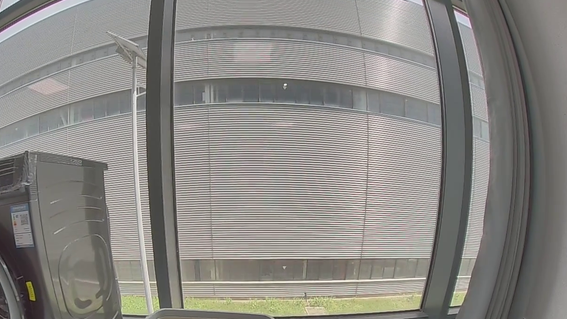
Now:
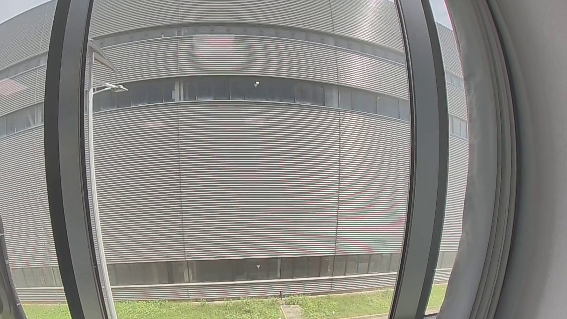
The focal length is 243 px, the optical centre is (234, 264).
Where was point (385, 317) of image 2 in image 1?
[416, 306]
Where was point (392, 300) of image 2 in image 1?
[421, 294]
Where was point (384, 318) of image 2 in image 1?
[415, 307]
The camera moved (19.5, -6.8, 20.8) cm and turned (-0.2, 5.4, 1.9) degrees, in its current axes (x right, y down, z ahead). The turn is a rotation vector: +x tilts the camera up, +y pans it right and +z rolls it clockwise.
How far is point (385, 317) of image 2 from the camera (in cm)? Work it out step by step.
In image 1: (416, 306)
Lens distortion: too large to triangulate
Depth by eye ~ 114.8 cm
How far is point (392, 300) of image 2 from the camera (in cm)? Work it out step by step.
In image 1: (421, 294)
Lens distortion: too large to triangulate
Depth by eye ~ 111.9 cm
